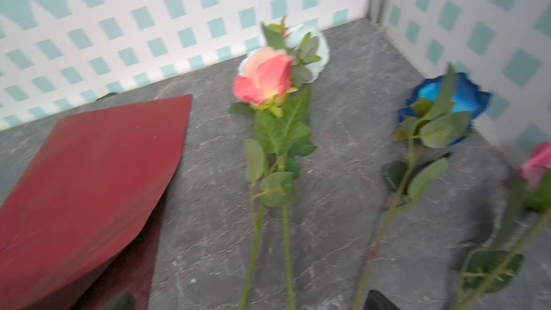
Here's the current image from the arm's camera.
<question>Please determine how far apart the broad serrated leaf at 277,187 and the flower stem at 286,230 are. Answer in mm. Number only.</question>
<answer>42</answer>
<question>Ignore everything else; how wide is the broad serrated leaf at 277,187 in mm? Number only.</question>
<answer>35</answer>
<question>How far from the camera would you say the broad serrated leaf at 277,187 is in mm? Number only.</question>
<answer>248</answer>
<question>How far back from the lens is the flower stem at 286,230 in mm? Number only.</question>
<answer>234</answer>
